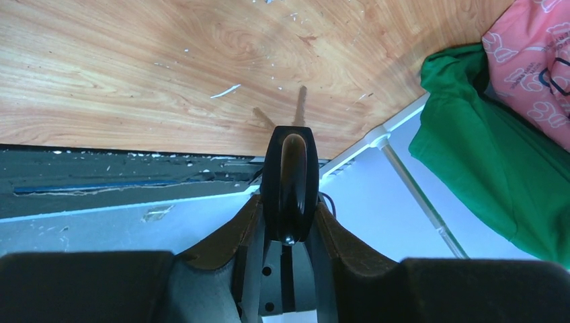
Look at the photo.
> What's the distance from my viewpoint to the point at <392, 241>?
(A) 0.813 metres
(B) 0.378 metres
(A) 0.813 metres
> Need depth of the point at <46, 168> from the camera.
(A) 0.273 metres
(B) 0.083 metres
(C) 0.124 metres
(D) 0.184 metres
(A) 0.273 metres
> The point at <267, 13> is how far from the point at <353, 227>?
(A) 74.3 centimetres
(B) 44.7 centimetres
(A) 74.3 centimetres
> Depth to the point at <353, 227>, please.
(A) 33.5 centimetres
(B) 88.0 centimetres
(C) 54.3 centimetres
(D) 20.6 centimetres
(B) 88.0 centimetres
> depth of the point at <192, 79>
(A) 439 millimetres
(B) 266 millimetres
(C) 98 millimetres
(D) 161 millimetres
(B) 266 millimetres
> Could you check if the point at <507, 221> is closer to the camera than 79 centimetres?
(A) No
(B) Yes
(B) Yes
